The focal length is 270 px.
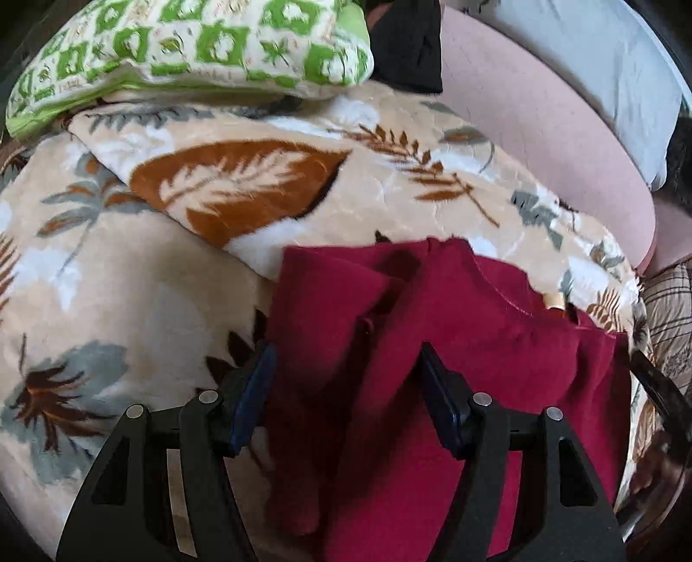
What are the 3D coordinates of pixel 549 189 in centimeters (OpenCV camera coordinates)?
(30.3, -13.7, 28.7)

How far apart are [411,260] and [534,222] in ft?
0.57

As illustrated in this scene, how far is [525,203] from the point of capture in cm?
27.7

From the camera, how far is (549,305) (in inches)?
7.40

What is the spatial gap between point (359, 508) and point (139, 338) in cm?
13.5

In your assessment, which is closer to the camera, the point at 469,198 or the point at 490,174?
the point at 469,198

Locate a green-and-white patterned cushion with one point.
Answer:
(190, 56)

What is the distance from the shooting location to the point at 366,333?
0.363ft

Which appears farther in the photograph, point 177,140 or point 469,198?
point 469,198

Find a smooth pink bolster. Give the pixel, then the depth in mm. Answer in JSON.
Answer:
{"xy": [541, 138], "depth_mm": 248}

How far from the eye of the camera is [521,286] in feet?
0.61

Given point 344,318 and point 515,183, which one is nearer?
point 344,318

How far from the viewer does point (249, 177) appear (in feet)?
0.56

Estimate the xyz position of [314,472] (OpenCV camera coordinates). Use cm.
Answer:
(-1.2, 8.5, 9.8)

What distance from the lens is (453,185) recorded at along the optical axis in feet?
0.67

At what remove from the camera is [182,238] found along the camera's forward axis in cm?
14.0

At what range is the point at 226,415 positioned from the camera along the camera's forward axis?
69 millimetres

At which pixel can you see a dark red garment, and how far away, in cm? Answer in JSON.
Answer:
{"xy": [454, 346], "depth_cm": 12.1}

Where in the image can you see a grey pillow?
[606,69]

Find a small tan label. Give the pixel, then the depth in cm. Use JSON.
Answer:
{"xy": [554, 301], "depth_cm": 19.1}

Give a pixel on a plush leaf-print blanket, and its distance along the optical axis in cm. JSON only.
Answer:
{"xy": [130, 268], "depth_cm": 12.4}

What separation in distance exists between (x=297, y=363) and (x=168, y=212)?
0.405 ft

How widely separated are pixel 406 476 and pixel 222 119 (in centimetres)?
26.5
